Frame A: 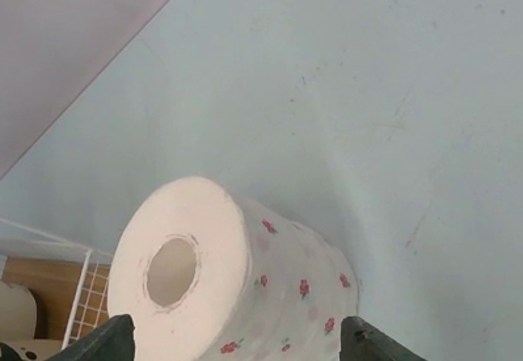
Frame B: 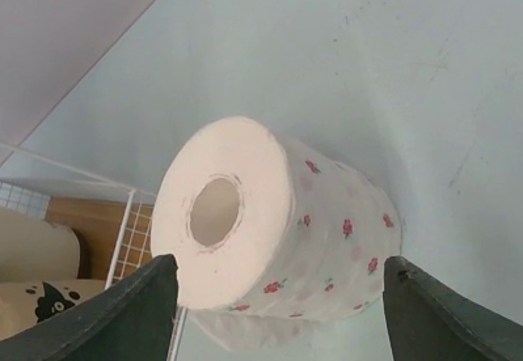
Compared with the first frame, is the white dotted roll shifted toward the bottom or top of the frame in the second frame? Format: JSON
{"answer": "top"}
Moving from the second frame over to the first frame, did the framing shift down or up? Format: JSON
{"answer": "up"}
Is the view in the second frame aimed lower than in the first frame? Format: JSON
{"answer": "yes"}
